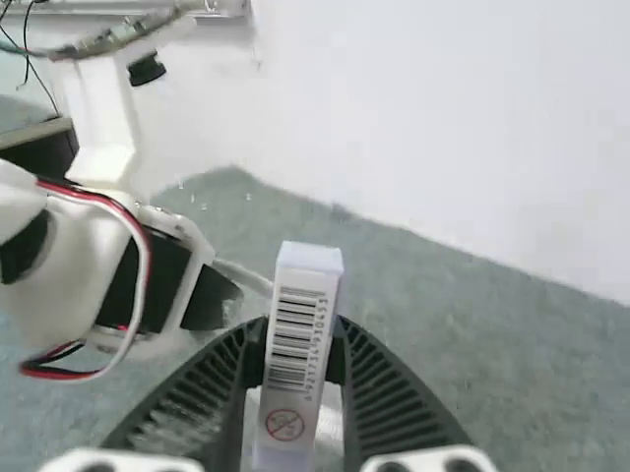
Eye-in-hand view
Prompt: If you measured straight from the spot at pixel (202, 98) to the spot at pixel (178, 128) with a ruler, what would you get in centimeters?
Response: 10.3 cm.

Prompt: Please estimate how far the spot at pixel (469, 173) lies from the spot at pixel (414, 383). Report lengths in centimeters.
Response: 39.2 cm.

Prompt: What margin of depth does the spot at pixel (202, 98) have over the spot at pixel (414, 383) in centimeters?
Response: 59.8 cm.

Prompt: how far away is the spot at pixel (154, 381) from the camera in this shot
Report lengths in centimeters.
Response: 36.9 cm.

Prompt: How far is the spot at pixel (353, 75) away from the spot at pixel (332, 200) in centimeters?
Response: 16.9 cm.

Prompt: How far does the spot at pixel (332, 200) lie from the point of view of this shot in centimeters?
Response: 60.0 cm.

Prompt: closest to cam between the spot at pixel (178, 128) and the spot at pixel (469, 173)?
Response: The spot at pixel (469, 173).

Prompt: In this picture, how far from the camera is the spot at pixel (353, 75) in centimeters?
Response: 49.5 cm.

